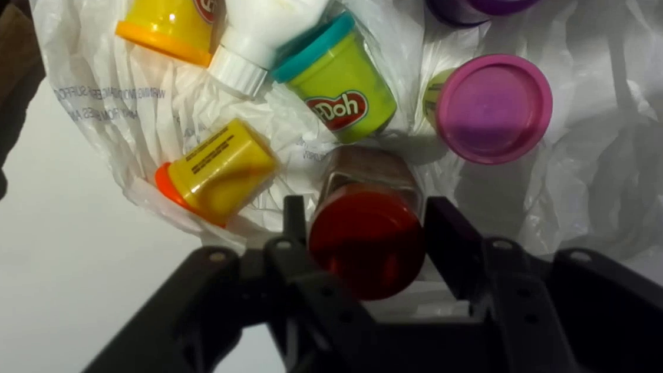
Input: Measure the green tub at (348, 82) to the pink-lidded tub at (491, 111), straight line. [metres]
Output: Looks like 0.069 m.
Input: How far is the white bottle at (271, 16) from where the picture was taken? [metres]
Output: It's about 0.218 m away.
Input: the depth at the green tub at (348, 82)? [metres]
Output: The green tub at (348, 82) sits about 0.215 m away.
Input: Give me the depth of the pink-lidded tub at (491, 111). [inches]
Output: It's 8.0 in away.
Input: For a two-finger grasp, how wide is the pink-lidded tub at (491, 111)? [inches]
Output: My estimate is 2.1 in.
